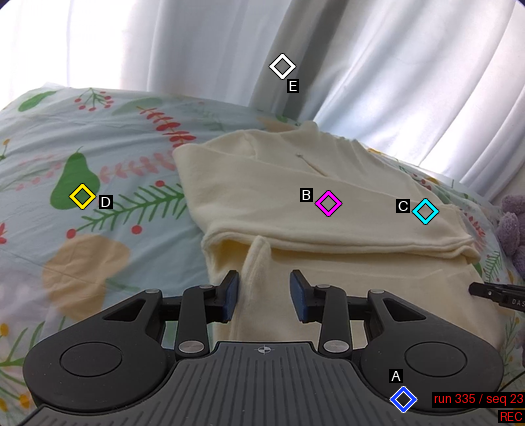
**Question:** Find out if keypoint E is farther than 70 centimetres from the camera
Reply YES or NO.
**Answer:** NO

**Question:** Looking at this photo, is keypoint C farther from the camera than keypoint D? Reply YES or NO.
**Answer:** YES

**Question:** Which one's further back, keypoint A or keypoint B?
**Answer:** keypoint B

